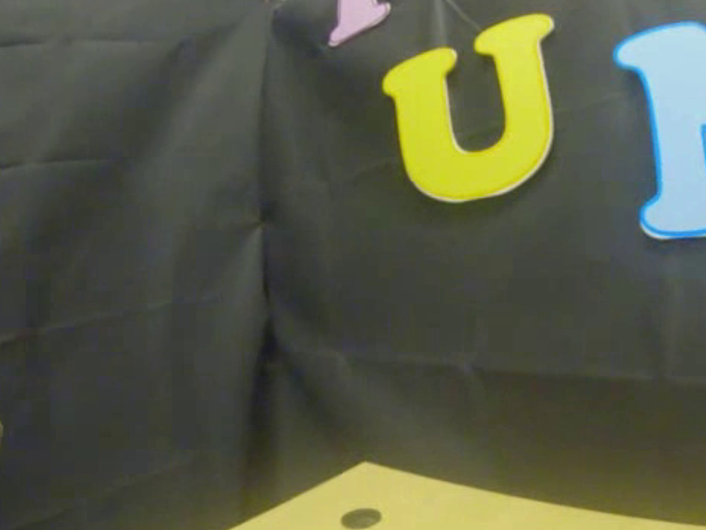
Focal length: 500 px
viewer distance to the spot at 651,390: 17 inches
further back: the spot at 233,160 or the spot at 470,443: The spot at 233,160
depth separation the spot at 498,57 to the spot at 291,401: 14 inches
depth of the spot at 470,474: 25 inches
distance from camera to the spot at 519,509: 19 inches
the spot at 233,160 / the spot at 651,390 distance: 37 inches
